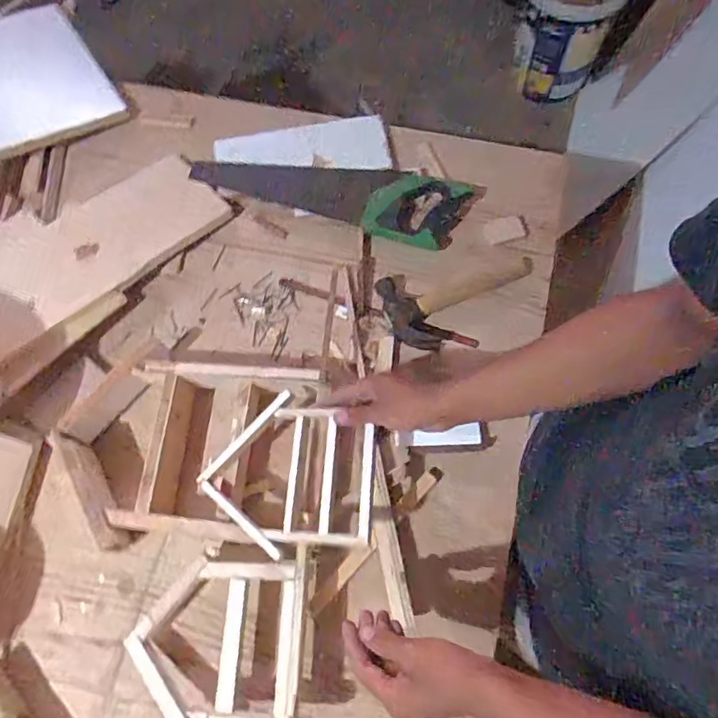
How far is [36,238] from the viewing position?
2.789ft

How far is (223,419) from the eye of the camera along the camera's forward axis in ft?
2.550

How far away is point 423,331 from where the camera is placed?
0.773 m

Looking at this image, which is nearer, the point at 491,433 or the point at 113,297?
the point at 491,433

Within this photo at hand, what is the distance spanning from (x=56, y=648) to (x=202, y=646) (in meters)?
0.179

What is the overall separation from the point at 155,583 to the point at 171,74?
34.28 inches

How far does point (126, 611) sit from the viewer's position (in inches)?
26.03

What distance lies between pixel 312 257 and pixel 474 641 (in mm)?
575

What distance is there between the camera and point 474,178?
0.873 meters

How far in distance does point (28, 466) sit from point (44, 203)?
0.439 metres

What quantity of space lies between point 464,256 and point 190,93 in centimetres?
59.3

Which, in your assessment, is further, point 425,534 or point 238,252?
point 238,252

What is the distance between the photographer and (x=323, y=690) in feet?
2.051

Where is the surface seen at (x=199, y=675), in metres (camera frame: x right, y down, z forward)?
(-0.188, 0.373, 0.628)

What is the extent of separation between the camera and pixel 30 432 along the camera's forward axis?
0.717 meters

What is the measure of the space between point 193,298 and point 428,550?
0.500 m

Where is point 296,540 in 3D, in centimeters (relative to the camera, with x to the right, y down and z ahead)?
(-7.2, 20.7, 60.8)

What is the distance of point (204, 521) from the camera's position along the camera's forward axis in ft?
2.102

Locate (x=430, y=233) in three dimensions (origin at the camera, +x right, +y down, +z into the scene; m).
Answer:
(0.110, -0.192, 0.817)

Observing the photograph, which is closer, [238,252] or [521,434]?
[521,434]

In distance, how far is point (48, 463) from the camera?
72.4cm
